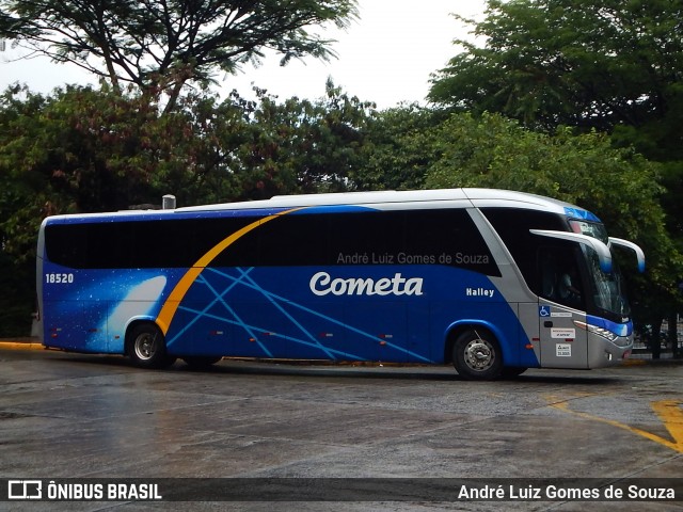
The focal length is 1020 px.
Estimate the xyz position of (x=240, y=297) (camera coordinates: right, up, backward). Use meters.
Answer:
(-2.07, -0.84, -20.84)

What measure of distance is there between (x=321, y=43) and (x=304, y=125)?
130 inches

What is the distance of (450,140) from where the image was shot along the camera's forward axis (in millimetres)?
29516

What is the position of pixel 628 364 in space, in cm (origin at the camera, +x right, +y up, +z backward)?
(755, -285, -2677)

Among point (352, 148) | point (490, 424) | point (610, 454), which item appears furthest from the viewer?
point (352, 148)

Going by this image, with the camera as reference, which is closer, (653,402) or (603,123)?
(653,402)

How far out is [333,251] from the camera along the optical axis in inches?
786

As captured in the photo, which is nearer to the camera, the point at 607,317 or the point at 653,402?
the point at 653,402

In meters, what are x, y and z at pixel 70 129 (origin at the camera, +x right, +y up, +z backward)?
(-8.11, 3.79, -30.44)

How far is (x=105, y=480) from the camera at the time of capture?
9031 millimetres

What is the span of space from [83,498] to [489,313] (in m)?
11.3

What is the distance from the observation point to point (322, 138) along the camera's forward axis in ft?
132

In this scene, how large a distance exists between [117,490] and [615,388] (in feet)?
35.6

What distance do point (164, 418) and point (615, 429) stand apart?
5.65 metres

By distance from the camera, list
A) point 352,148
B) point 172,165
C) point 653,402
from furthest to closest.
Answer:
point 352,148, point 172,165, point 653,402

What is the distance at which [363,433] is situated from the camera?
1167 cm

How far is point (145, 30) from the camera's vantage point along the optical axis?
119 ft

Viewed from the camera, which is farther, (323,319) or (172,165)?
(172,165)

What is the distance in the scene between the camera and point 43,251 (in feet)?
76.7

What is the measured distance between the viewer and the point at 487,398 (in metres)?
15.4

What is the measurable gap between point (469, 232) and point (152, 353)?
7.66 m

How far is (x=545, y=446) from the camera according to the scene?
1062 centimetres

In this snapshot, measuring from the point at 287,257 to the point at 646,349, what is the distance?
48.0 feet
